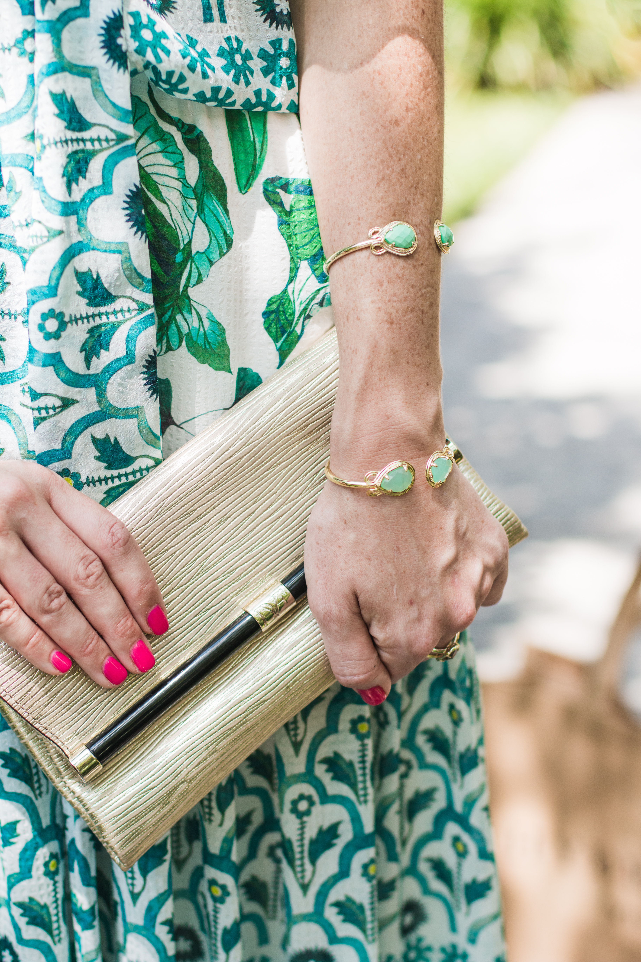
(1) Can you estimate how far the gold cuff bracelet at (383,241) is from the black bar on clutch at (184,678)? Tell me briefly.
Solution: Approximately 8.3 in.
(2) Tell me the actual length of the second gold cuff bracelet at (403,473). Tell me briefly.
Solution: Around 2.3 in, longest side.
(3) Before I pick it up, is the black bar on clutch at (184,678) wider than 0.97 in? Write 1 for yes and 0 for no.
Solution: 0
